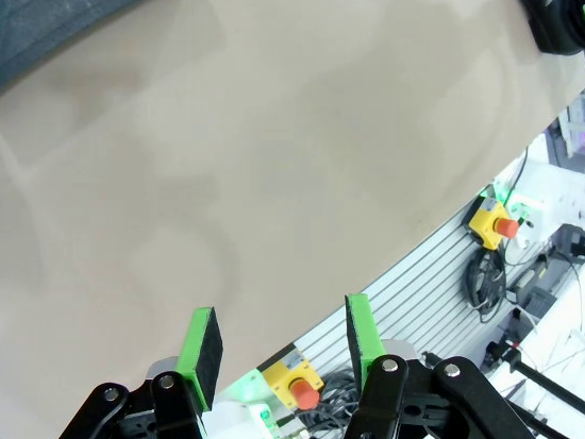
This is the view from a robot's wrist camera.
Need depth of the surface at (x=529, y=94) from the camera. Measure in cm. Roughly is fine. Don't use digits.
fifty-four centimetres

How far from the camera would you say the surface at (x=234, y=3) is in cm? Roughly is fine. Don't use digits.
thirty-two centimetres

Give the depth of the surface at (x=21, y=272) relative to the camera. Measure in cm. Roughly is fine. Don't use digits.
thirty centimetres

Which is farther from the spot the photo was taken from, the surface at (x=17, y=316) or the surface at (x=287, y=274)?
the surface at (x=287, y=274)

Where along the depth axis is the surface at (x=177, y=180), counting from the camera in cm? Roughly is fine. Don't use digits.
thirty-four centimetres

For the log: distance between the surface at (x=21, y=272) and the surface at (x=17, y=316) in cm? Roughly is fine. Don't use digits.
five centimetres

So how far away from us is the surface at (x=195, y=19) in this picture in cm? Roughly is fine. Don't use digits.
thirty-one centimetres

